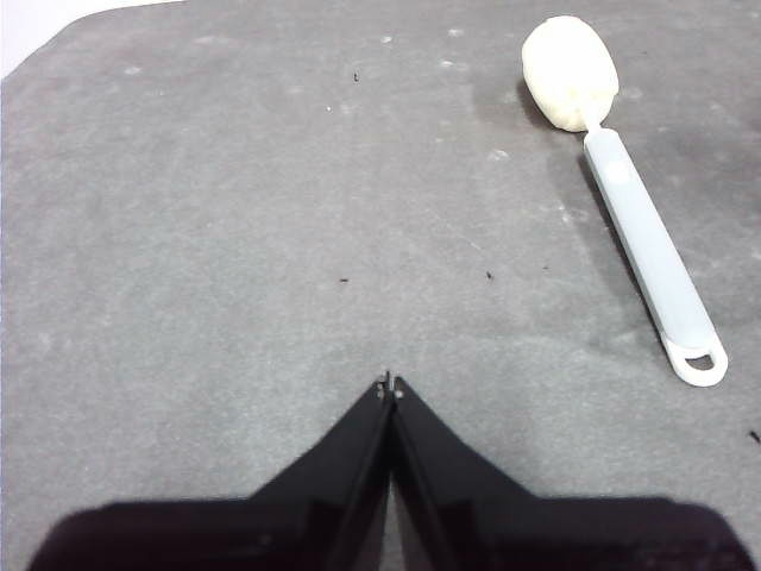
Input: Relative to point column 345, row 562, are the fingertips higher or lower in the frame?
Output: higher
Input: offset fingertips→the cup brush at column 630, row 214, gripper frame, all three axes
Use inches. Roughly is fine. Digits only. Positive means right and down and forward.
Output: [+5, +0, +6]
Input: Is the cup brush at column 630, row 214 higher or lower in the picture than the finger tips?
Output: higher
